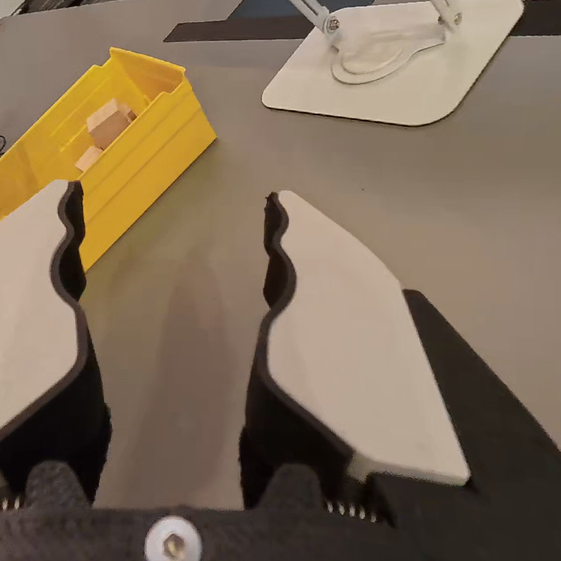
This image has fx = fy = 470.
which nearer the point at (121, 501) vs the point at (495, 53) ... The point at (121, 501).
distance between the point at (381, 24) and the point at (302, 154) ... 18.7 centimeters.
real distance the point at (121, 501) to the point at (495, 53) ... 49.5 centimeters.
